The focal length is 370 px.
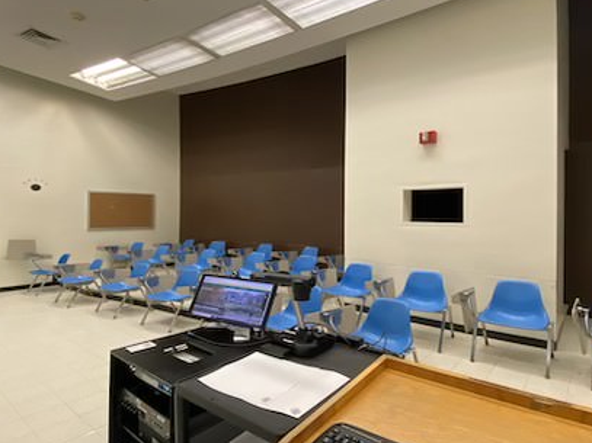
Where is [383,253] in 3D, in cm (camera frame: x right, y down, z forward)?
(125, 45, 518)

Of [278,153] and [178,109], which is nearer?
[278,153]

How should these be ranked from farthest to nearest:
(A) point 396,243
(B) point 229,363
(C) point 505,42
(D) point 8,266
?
(D) point 8,266
(A) point 396,243
(C) point 505,42
(B) point 229,363

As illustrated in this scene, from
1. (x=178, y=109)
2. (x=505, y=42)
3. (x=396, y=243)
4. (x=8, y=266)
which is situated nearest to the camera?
(x=505, y=42)

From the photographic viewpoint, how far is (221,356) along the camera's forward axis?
1.73m

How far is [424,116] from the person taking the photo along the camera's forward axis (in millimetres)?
4791

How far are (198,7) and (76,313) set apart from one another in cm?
466

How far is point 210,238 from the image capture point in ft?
30.6

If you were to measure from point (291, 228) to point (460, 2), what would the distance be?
489 centimetres

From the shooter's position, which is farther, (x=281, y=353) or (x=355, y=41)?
(x=355, y=41)

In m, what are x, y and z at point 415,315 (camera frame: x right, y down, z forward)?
(1.62, 1.28, 4.92)

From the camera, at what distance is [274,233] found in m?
8.07

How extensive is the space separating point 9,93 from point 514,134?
28.8ft

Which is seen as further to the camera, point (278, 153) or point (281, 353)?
point (278, 153)

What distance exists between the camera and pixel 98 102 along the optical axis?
8663 mm

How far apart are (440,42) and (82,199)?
7784mm

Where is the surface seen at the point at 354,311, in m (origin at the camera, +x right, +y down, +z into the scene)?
(0.52, 0.80, 3.26)

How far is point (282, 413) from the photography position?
3.91ft

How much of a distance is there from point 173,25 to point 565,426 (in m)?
5.54

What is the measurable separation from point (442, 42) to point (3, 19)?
5.60 m

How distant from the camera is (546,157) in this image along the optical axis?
3.83 metres

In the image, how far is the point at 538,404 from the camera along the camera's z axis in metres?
1.13

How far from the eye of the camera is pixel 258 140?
839cm
